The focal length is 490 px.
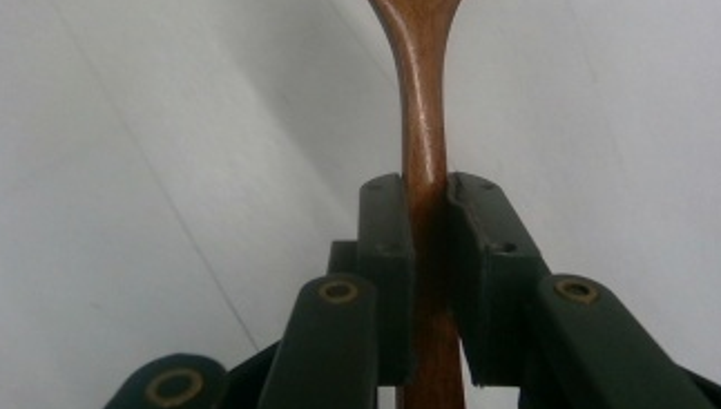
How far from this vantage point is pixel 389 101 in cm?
18.6

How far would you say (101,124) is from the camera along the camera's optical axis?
18.3cm

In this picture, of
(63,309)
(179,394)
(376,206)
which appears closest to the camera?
(179,394)

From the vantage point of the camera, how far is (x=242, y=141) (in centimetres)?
18.2

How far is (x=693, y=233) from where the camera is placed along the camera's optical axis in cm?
17.8

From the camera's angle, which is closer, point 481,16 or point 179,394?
point 179,394

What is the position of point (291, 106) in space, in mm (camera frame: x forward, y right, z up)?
(185, -26, 38)

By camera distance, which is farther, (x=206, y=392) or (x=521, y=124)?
(x=521, y=124)

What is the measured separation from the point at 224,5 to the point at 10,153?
0.314 feet

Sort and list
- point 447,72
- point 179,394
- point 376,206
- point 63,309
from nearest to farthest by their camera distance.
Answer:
point 179,394 < point 376,206 < point 63,309 < point 447,72

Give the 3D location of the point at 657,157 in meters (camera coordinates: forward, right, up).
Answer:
(0.183, 0.116, 0.018)

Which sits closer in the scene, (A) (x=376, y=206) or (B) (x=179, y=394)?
(B) (x=179, y=394)

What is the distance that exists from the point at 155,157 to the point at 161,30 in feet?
0.17

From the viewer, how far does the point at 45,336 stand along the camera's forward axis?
6.57 inches

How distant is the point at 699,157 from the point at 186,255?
198 millimetres

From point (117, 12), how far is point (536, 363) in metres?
0.20

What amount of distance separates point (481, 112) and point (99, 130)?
144mm

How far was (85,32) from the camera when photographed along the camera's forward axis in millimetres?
191

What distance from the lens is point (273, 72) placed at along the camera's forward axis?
188mm

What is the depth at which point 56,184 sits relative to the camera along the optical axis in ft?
0.58

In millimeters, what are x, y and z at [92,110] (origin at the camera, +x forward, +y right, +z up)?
(184, -100, 35)

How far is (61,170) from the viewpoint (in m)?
0.18

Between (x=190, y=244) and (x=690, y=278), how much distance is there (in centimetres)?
18.2
